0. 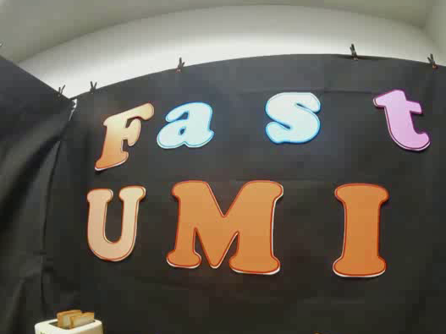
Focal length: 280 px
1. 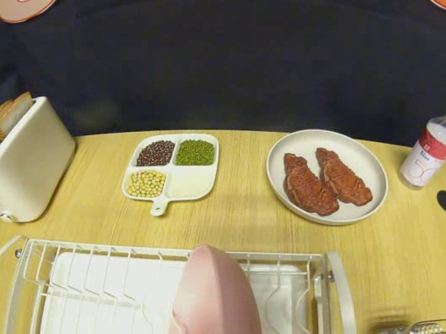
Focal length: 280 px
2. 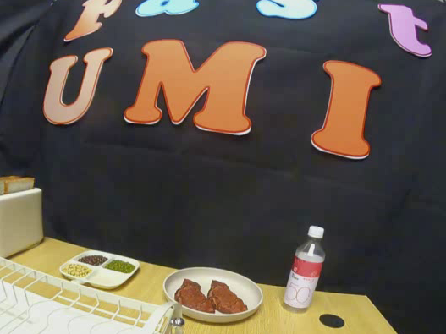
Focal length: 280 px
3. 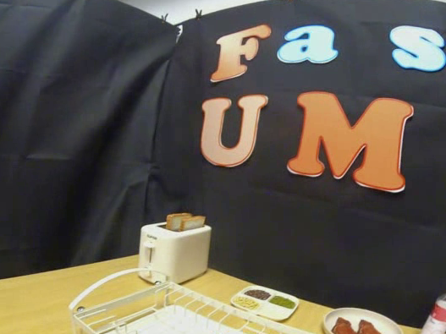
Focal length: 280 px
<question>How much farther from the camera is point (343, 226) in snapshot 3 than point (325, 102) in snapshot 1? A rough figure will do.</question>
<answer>18 cm</answer>
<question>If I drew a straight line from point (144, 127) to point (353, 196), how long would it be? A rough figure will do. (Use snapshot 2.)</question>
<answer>approximately 56 cm</answer>
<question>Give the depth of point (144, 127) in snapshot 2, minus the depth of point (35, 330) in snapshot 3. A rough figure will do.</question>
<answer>38 cm</answer>
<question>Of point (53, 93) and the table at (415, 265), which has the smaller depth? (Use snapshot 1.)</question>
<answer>the table at (415, 265)</answer>
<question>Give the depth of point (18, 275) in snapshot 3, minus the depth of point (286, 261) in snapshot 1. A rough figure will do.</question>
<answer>43 cm</answer>
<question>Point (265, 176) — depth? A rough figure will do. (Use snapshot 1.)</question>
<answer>approximately 42 cm</answer>
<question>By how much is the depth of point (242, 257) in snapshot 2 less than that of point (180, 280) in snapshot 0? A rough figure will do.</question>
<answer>10 cm</answer>
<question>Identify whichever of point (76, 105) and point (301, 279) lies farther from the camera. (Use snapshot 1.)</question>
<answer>point (76, 105)</answer>
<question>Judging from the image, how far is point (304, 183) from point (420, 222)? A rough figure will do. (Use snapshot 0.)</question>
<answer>approximately 37 cm</answer>
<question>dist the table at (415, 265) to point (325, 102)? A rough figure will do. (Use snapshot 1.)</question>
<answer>approximately 37 cm</answer>
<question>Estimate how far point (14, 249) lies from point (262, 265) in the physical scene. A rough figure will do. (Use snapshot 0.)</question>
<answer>approximately 98 cm</answer>
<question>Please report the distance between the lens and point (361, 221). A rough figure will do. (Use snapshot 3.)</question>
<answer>approximately 66 cm</answer>
